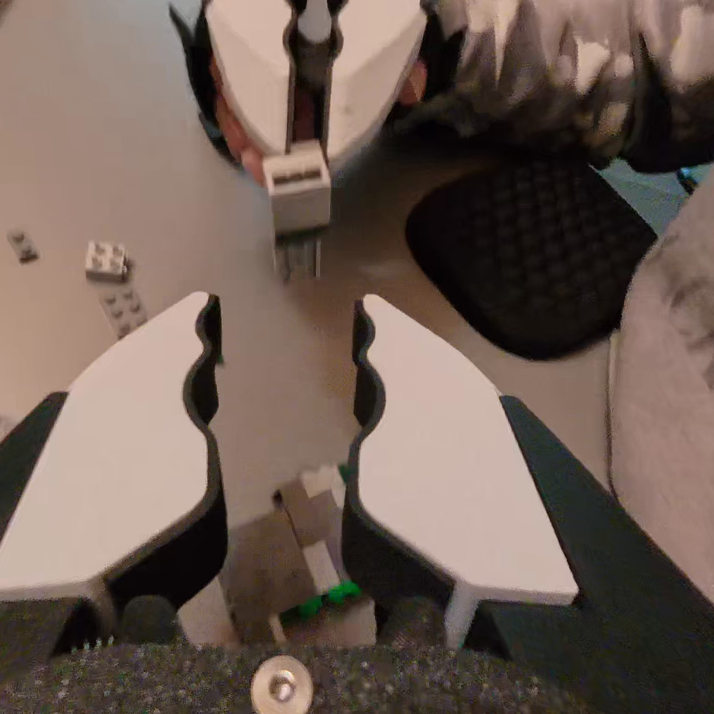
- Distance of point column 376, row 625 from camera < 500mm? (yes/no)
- Yes
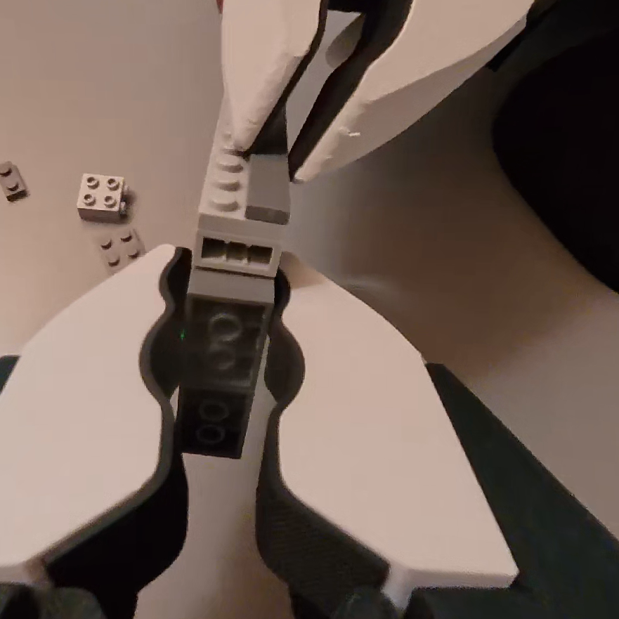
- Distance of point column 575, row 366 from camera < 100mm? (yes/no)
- No
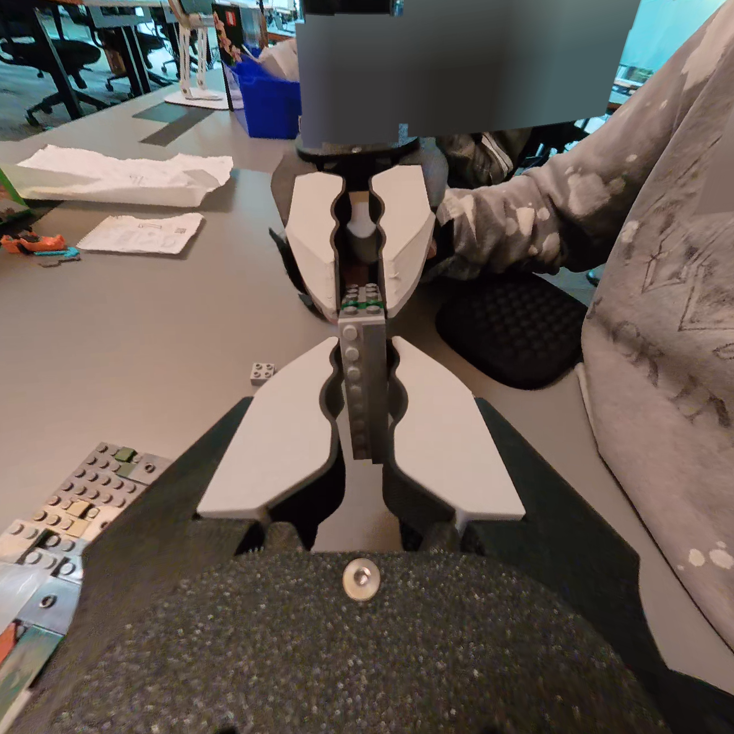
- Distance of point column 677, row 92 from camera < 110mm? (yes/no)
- No
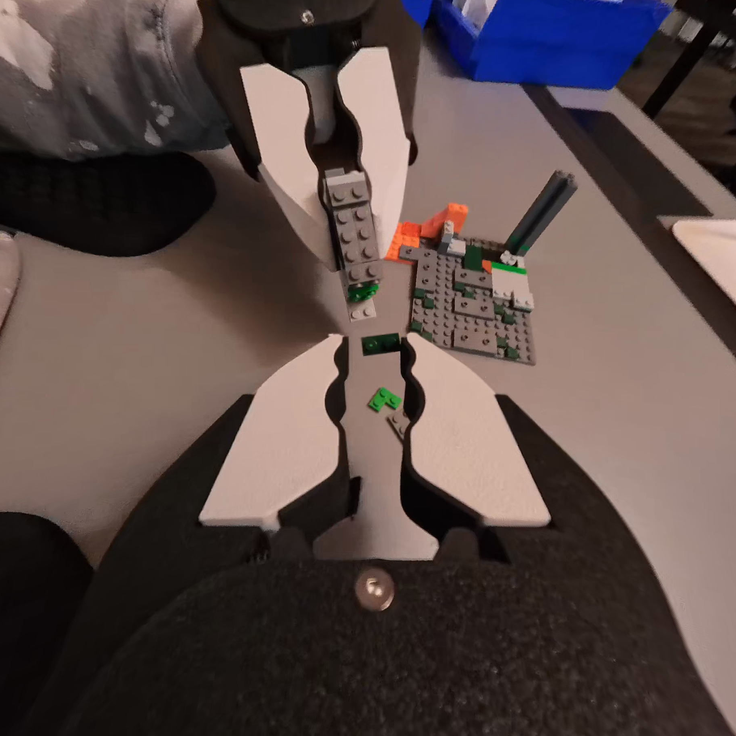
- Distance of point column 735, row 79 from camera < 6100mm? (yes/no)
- Yes
